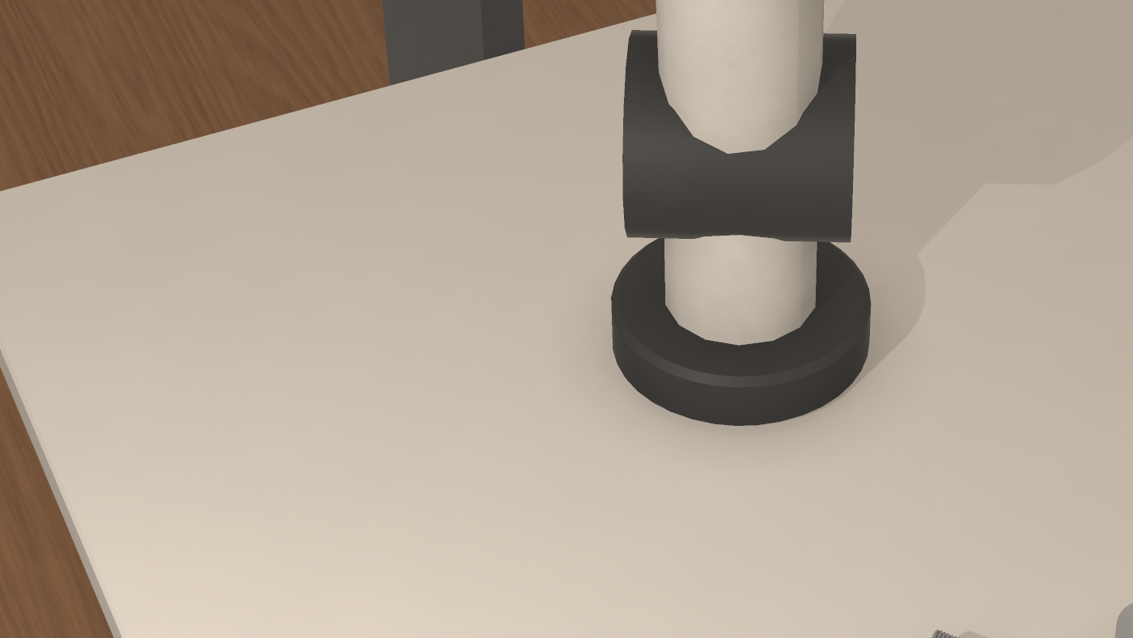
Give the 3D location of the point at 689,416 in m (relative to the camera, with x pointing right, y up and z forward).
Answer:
(0.065, -0.052, 1.632)

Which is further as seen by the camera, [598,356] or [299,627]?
[598,356]

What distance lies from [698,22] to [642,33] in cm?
11.4

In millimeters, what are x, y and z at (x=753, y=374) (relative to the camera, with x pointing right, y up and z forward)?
(97, -29, 1611)

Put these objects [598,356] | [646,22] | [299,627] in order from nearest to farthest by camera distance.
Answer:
[299,627] → [598,356] → [646,22]

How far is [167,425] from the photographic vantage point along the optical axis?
1649 mm

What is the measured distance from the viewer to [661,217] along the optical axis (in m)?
1.56

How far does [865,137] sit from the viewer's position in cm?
181.9

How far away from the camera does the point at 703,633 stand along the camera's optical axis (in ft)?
4.99

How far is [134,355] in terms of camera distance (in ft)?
5.56

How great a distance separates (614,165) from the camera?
180.6 cm

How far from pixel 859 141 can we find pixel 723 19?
1.209ft

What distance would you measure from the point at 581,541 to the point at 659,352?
0.12 meters

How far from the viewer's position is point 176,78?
3.24 m

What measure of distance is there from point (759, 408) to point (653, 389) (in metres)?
0.06

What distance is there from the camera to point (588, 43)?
1900 mm

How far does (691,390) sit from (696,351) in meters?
0.02

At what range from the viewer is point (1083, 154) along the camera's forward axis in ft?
5.90

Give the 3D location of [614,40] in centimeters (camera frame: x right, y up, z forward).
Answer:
(3.0, 17.2, 190.1)

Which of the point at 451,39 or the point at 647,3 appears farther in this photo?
the point at 647,3

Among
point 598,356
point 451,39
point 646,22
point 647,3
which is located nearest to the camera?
point 598,356
